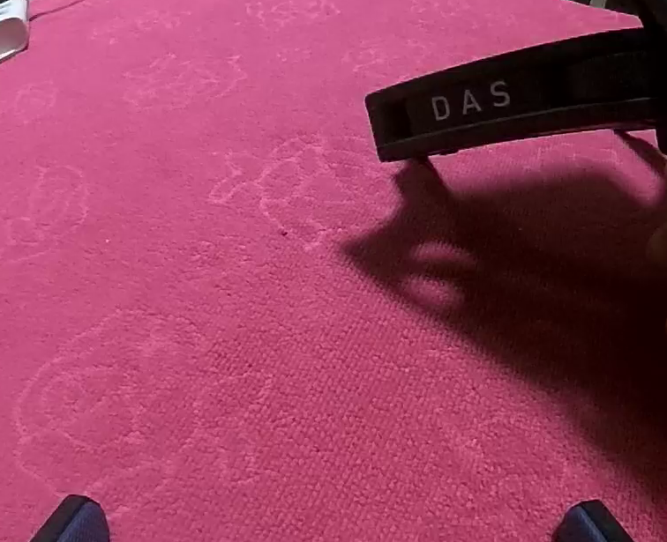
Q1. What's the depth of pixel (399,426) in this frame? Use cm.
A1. approx. 12.3 centimetres

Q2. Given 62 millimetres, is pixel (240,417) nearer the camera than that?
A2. no

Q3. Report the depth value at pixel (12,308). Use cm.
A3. approx. 14.8 centimetres

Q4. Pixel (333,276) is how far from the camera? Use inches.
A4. approx. 6.2 inches

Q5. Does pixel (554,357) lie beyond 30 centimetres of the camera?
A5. no

